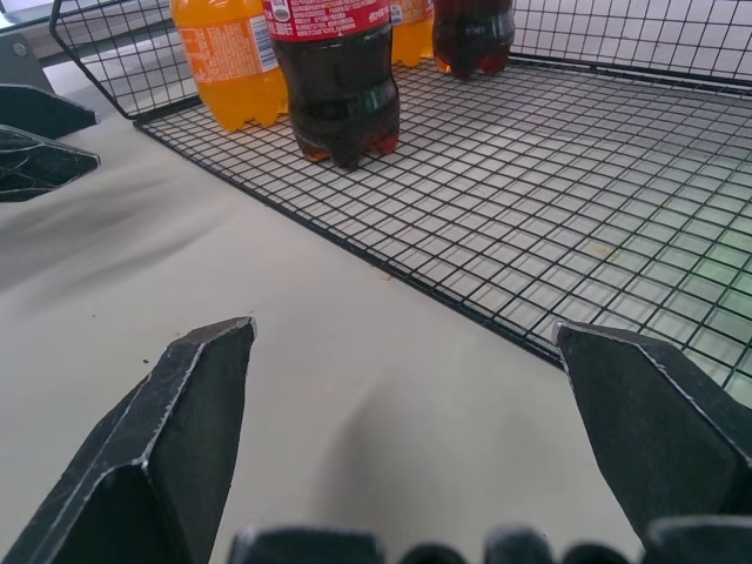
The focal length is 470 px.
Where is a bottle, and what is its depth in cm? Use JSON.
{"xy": [333, 44], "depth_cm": 21.7}
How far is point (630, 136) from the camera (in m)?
0.261
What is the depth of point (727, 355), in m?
0.145
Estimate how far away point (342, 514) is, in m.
0.119
